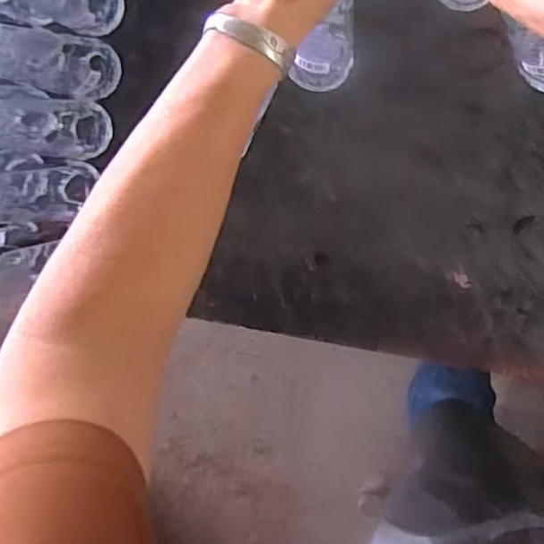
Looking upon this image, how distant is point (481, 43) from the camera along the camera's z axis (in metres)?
0.522

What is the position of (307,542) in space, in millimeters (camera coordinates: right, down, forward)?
(99, 588, 1431)

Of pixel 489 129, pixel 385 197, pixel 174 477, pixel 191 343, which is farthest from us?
pixel 174 477

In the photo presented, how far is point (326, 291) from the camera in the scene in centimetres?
67.0

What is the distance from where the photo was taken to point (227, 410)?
4.620 ft

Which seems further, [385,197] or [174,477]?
[174,477]

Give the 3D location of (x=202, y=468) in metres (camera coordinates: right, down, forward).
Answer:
(-0.140, 0.431, 1.482)

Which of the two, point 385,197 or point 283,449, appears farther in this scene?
point 283,449

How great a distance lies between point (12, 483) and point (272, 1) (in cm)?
25.8

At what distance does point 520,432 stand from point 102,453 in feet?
3.649

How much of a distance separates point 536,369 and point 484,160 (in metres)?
0.231

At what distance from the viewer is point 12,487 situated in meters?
0.237

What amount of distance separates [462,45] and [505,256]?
22.7 centimetres

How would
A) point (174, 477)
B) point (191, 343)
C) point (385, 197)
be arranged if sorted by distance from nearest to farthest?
point (385, 197), point (191, 343), point (174, 477)

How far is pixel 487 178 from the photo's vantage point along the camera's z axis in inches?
22.26

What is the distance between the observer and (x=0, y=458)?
0.249m

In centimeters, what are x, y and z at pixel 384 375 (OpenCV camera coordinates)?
(25.7, 21.9, 130.6)

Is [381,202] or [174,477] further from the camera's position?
[174,477]

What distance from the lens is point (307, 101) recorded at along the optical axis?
62.2cm

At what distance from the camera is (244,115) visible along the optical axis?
327mm

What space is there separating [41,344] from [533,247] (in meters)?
0.477

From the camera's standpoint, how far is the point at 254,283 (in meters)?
0.689

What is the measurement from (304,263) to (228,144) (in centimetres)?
35.7
